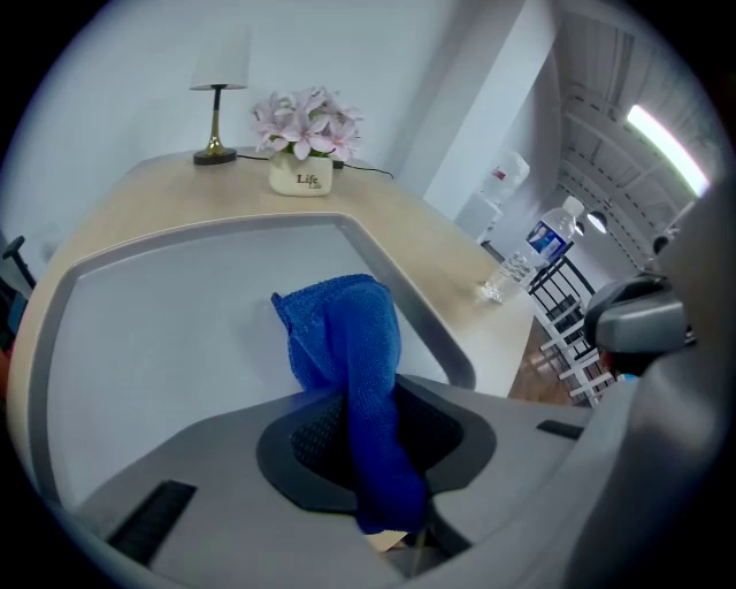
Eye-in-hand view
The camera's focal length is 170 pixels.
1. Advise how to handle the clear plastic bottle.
Grip it gently around the middle and keep it upright so it doesn't crumple or tip over.
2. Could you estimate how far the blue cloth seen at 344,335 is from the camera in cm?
10
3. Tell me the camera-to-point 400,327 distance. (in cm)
16
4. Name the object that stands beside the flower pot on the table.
A lamp with a white shade
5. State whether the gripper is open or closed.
Closed on the blue cloth
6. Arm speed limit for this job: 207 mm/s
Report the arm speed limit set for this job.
207 mm/s
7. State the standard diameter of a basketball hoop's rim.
A standard basketball rim is 18 inches, or about 46 cm, in diameter.
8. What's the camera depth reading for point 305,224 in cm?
21
